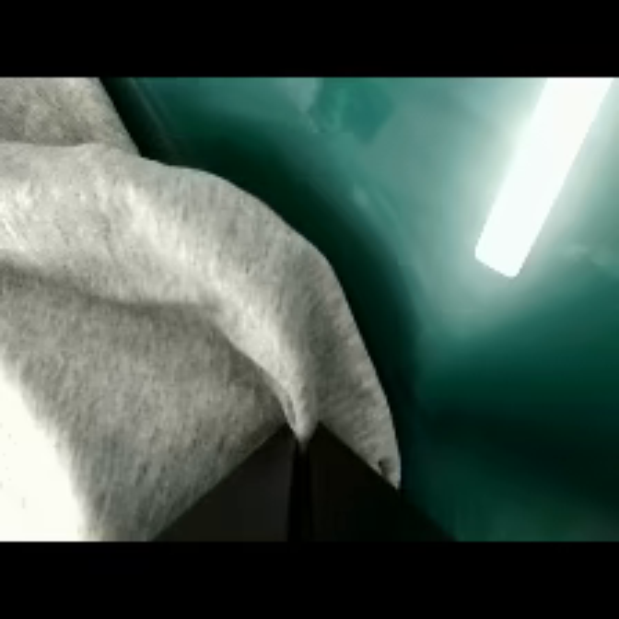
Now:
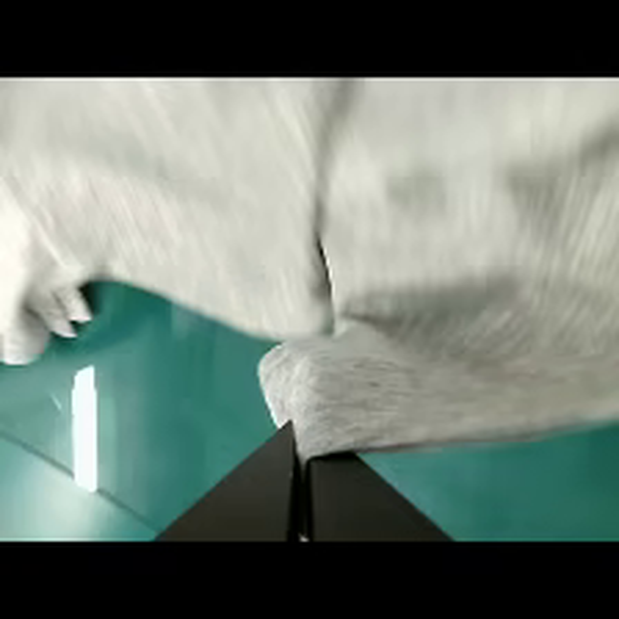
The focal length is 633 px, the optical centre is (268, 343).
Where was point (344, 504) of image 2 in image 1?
on the gripper
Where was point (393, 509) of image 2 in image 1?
on the gripper
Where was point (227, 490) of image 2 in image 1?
on the gripper
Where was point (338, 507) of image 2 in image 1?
on the gripper
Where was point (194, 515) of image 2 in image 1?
on the gripper
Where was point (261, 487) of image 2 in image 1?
on the gripper
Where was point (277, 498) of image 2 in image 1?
on the gripper
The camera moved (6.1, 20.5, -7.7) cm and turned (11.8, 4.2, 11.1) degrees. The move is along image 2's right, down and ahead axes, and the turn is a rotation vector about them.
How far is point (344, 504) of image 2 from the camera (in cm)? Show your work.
In image 1: it moves with the camera, so can't triangulate
Estimated depth ≈ 11.9 cm
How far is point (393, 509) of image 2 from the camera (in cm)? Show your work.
In image 1: it moves with the camera, so can't triangulate
Estimated depth ≈ 11.6 cm
